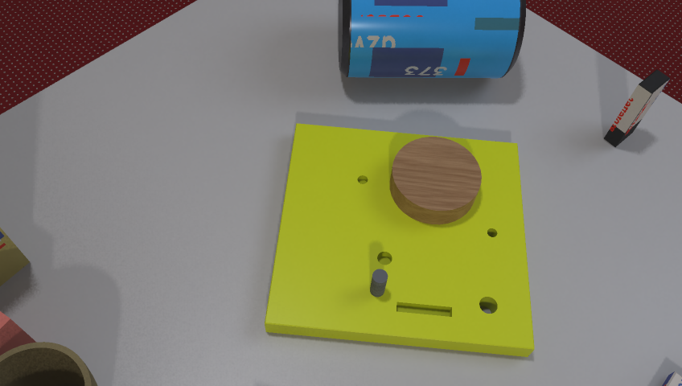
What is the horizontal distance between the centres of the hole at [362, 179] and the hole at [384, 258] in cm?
5.2
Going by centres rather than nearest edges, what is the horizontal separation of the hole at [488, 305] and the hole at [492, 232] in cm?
4.4
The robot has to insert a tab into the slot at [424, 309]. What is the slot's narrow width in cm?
0.5
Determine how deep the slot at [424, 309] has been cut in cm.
0.6
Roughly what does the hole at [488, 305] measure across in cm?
1.0
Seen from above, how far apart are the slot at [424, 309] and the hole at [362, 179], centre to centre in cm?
8.5
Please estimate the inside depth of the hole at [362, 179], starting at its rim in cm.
0.4
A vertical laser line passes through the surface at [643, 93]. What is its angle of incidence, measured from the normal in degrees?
89
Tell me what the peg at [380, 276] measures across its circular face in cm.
0.8
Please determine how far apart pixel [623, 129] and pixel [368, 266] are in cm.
18.6
